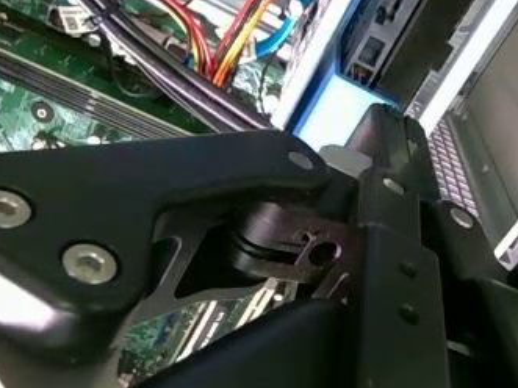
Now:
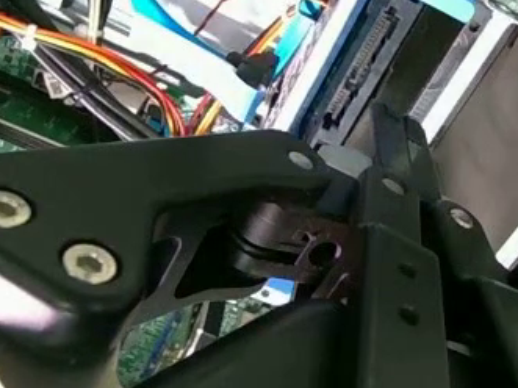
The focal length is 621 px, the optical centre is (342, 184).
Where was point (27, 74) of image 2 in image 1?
[40, 12]
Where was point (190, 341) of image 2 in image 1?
hidden
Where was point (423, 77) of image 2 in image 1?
out of view
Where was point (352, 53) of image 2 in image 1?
out of view
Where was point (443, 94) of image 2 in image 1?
out of view
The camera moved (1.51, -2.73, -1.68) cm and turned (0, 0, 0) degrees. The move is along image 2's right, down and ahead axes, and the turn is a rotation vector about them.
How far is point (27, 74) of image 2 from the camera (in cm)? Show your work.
Match in image 1: (40, 12)
Lens distortion: small
With the camera's turn undone = (40, 12) rotated by (0, 0, 0) degrees = (40, 12)
Disparity in y = 12 - 74 = -62 px
Pixels from centre = 12 - 184 = -172 px
Depth = (focal length * move down - pixels from centre * move ahead) / disparity = (621 * (-2.73) - (-172) * (-1.68)) / (-62) = (-1695.33 - 288.96) / (-62) = -1984.29 / (-62) = 32.0 cm
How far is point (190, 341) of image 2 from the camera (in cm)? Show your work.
Match in image 1: hidden, so can't triangulate
Depth ≈ 32.4 cm
